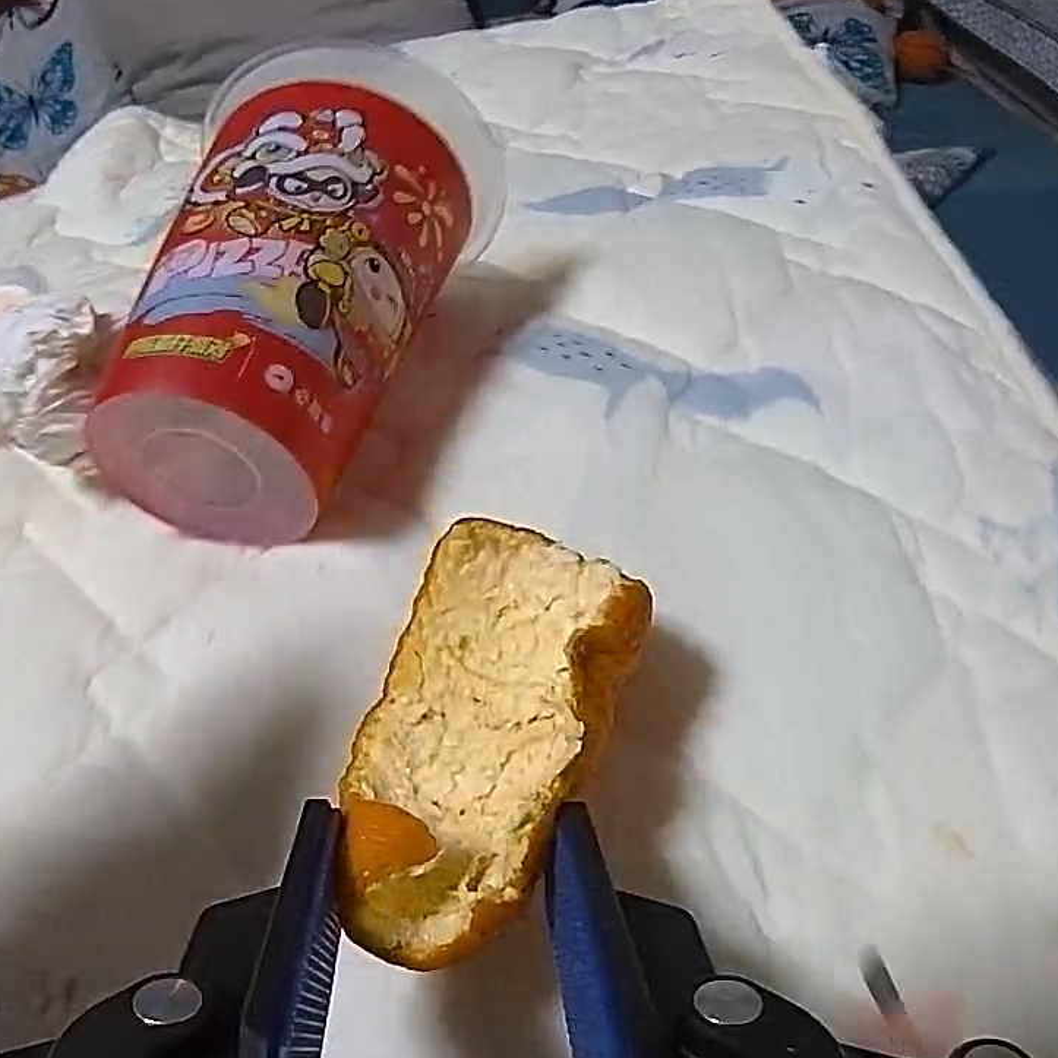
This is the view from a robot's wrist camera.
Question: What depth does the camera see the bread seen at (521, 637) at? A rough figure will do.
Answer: Depth: 0.13 m.

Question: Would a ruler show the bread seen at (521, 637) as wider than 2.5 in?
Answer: Nope.

